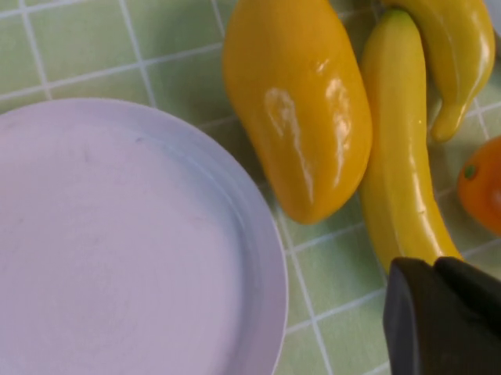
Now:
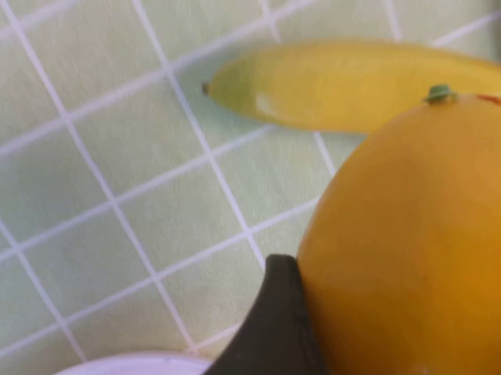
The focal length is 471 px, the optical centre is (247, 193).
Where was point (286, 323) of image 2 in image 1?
on the gripper
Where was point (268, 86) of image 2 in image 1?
out of view
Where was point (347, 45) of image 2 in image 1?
out of view
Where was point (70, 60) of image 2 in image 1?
out of view
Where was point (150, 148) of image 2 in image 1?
out of view
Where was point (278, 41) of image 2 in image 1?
out of view
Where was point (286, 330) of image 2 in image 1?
on the gripper
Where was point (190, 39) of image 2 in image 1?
out of view
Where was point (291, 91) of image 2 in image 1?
out of view
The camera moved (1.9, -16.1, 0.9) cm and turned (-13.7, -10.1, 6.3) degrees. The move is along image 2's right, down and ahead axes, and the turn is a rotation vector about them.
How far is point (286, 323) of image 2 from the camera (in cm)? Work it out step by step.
Same point in image 1: it moves with the camera, so can't triangulate
Depth by eye ≈ 7.9 cm
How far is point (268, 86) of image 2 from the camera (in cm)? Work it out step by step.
Same point in image 1: out of view, so can't triangulate
Depth by eye ≈ 18.8 cm
